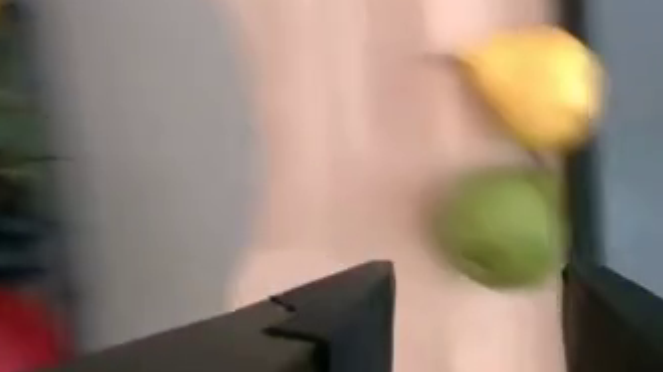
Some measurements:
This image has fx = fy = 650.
Could you tell me how far apart the green pear @ (501, 224) and the yellow pear @ (535, 83) really are? Answer in cm. No need to be exact. Number only.
9
Could you tell me how far apart pixel (412, 57) and pixel (479, 153) really are? Answer in cm. No need to be exact. Number only.
8
Could you tell me how far apart pixel (332, 348) and pixel (647, 336) really are? Answer in cm. No need to be exact. Number only.
4
Could you tell me how far apart pixel (621, 133) and pixel (169, 198) really are? Answer in cm. No need to be exact. Number only.
31
is the green pear @ (501, 224) more distant from the lens than pixel (479, 153)
No
Does pixel (621, 133) appear closer to the camera than the yellow pear @ (535, 83) in this picture?
No
